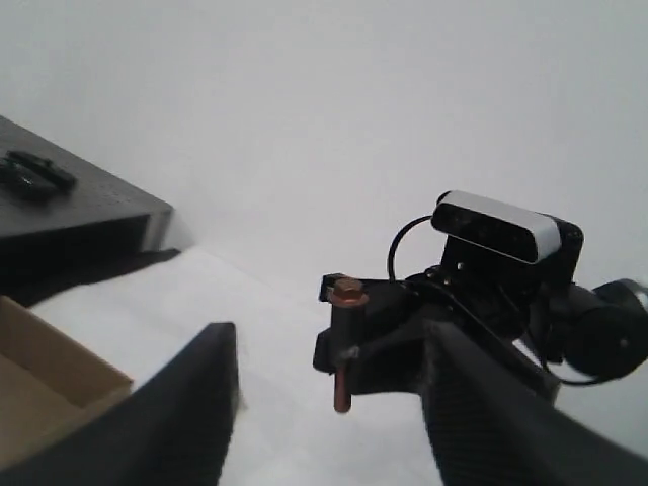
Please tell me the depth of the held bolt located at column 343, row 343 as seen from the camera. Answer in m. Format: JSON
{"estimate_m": 0.256}
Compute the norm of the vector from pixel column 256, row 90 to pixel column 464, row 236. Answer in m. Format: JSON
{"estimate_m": 0.580}
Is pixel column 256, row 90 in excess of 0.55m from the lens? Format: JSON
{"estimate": true}
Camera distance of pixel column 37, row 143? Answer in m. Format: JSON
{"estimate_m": 0.851}
